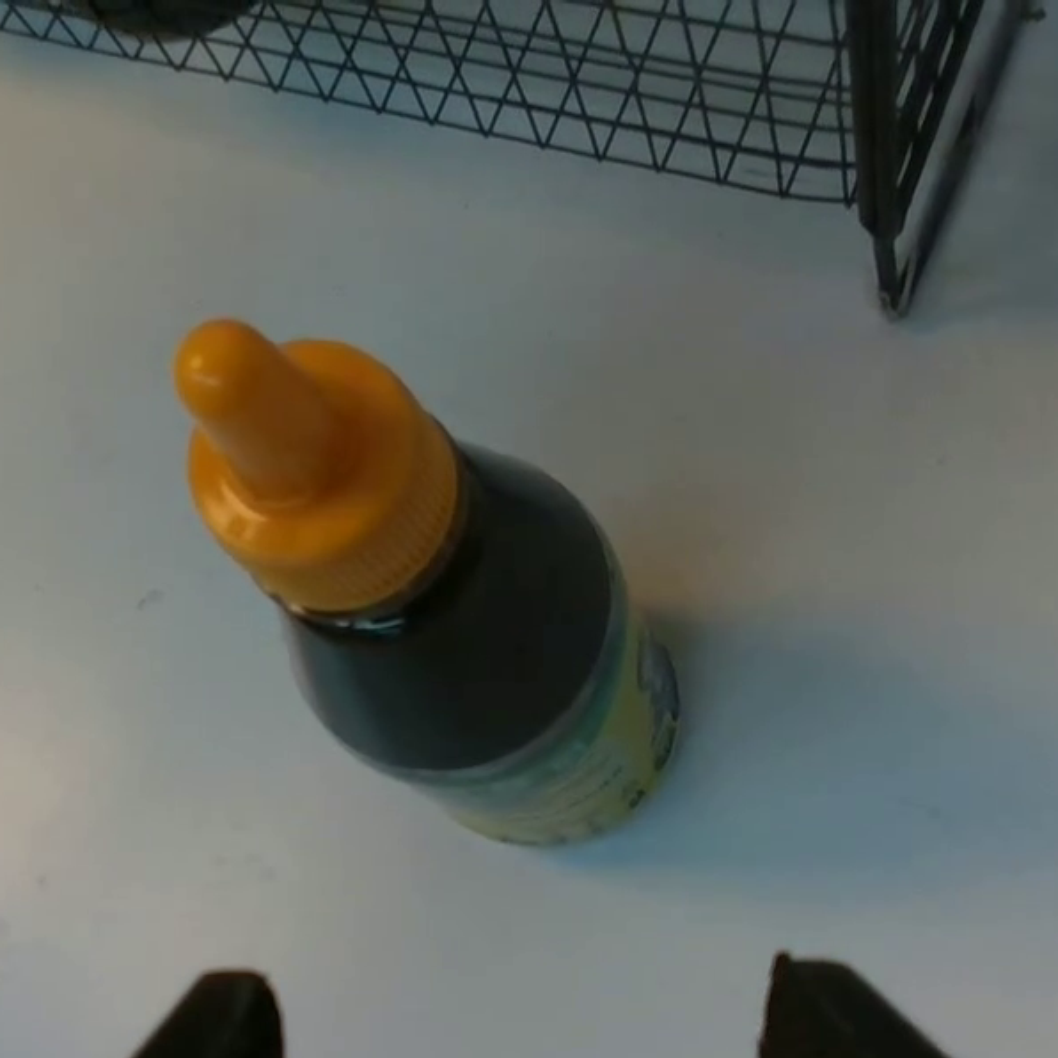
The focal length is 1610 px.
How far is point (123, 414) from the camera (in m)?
0.428
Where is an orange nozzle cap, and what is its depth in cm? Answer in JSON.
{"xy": [323, 467], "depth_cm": 20.2}
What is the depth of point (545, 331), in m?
0.398
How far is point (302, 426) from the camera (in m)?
0.195
